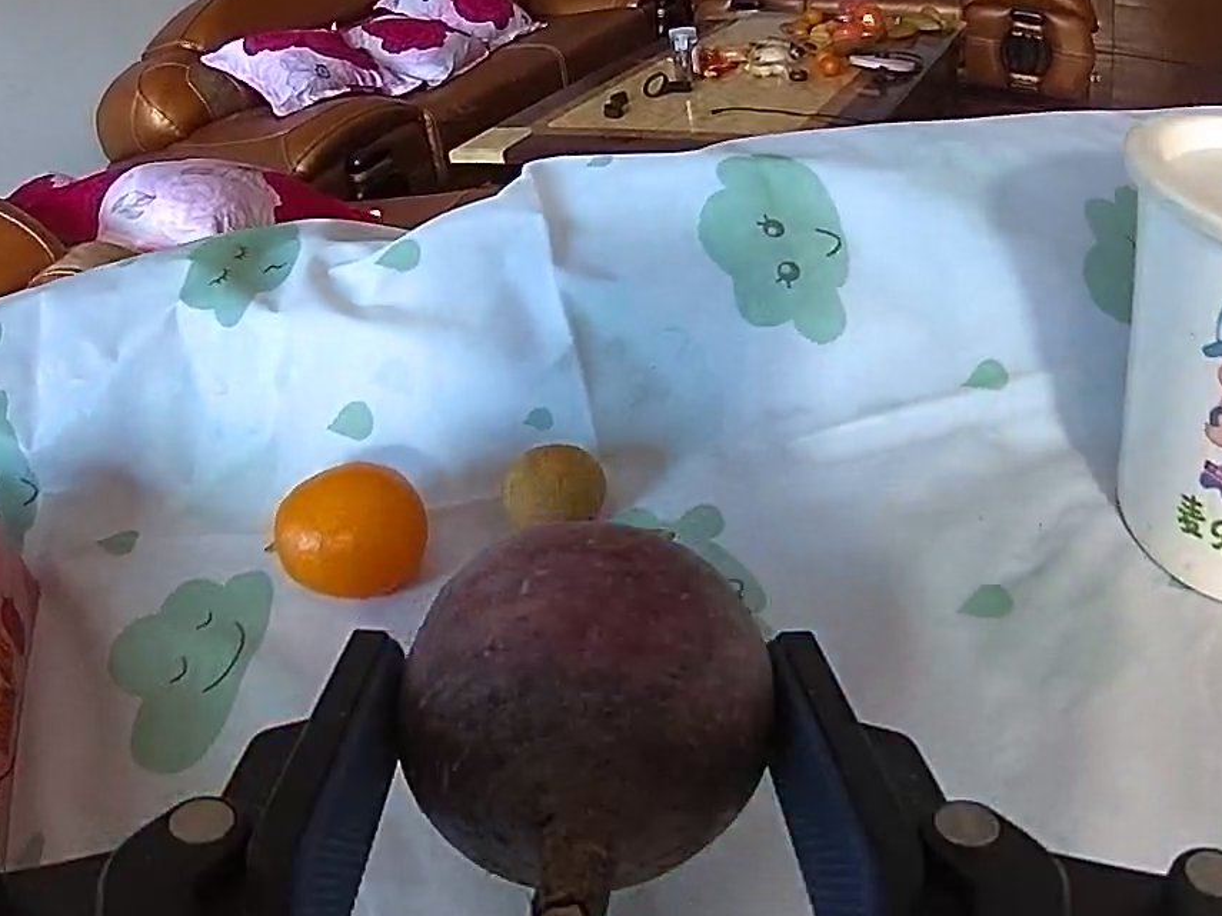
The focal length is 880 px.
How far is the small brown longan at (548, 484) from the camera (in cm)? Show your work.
True size ~ 2.8 cm
Edges: (502, 492), (606, 476)
Apparent size = sqrt((606 - 502)**2 + (492 - 476)**2) = 105 px
Distance from the camera = focal length * true size / apparent size = 880 * 2.8 / 105 = 23.5 cm
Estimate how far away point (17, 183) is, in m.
2.13
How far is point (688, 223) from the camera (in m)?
0.26
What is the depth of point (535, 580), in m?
0.10
